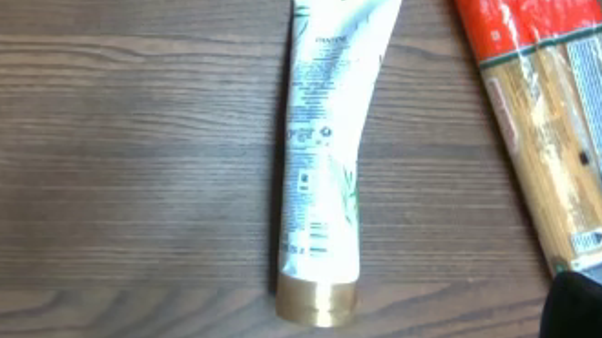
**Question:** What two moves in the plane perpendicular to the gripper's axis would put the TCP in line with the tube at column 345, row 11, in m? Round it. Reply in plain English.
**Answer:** To center the tube at column 345, row 11 on the tool axis, the gripper moves 0.08 m right and 0.05 m down.

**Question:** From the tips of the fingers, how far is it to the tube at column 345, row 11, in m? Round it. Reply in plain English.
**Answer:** The gap from the gripper tips to the tube at column 345, row 11 is around 0.30 m.

